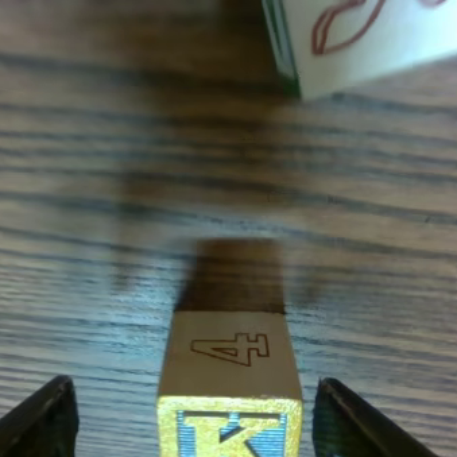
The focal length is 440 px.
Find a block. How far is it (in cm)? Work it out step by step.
Location: (228, 390)
Opposite edges: (158, 398), (301, 398)
Span in the image = 301 - 158 = 143 px
Physical span ≈ 2.8 cm
Depth = focal length × physical span / span in the image = 440 × 2.8 / 143 = 8.6 cm
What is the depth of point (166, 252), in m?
0.108
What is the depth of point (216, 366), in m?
0.094
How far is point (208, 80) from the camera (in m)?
0.091
